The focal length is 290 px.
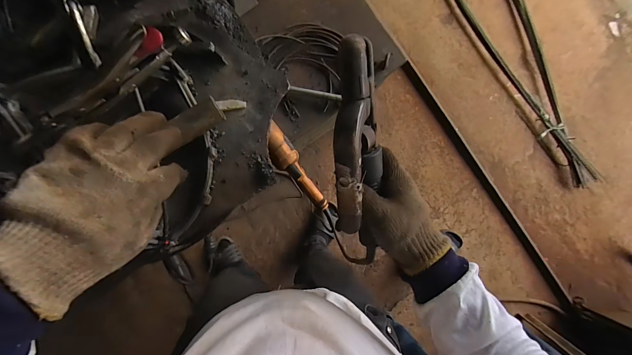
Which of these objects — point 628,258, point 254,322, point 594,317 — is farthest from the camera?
point 628,258

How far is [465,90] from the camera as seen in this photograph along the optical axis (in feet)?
3.97

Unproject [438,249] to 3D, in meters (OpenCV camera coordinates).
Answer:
(0.128, 0.075, 0.307)

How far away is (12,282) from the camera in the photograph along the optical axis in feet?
0.62

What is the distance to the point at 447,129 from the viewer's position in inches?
47.38

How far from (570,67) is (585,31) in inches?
6.32

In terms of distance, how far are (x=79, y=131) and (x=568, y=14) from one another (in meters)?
1.79

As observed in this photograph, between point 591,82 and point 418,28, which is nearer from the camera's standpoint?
point 418,28

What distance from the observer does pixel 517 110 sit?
1.22 meters

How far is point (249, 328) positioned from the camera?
27.0 centimetres

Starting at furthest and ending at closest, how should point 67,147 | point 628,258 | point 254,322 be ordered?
point 628,258 → point 254,322 → point 67,147

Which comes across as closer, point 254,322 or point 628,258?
point 254,322

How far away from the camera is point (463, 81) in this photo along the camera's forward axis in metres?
1.21

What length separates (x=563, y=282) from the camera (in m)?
1.22

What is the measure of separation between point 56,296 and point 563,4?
5.962 feet

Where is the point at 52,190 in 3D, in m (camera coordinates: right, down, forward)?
(-0.196, 0.010, 0.220)

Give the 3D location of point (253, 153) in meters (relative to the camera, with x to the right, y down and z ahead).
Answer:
(-0.083, -0.032, 0.388)

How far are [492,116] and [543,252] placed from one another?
62.3cm

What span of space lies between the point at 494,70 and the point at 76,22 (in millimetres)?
1376

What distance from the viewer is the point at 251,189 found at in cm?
38.3

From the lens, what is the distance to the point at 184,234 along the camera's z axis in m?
0.38

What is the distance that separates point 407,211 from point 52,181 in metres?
0.31
